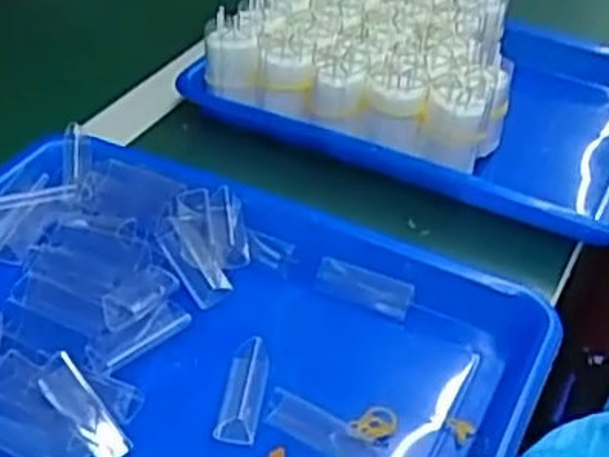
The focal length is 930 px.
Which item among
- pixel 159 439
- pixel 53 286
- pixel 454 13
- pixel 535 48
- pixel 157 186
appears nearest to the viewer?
pixel 159 439

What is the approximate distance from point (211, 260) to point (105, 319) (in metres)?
0.071

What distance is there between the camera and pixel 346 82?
59.8 centimetres

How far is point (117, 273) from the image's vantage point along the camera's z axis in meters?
0.494

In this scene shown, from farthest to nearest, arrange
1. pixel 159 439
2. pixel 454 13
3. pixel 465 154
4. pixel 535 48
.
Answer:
pixel 535 48, pixel 454 13, pixel 465 154, pixel 159 439

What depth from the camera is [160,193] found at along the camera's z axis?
1.746 ft

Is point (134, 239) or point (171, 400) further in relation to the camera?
point (134, 239)

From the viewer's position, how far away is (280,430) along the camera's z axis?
43.3 cm

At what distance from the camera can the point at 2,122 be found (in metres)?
1.442

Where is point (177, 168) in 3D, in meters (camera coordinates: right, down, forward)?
(-0.076, -0.036, 0.554)

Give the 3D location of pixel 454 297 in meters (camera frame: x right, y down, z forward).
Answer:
(0.081, 0.037, 0.508)

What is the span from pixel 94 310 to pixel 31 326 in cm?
3.3

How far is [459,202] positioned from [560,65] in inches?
9.01

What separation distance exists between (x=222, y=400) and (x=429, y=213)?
0.700ft

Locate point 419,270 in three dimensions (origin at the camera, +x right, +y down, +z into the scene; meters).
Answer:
(0.063, 0.023, 0.516)

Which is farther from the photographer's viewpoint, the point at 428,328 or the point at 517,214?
the point at 517,214

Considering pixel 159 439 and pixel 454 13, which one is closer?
pixel 159 439

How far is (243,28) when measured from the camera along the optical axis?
25.11 inches

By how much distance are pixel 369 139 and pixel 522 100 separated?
0.694 feet

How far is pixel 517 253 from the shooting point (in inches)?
22.93

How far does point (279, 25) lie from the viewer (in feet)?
2.116

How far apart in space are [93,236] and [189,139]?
0.167 metres

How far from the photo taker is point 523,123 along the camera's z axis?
2.510 feet
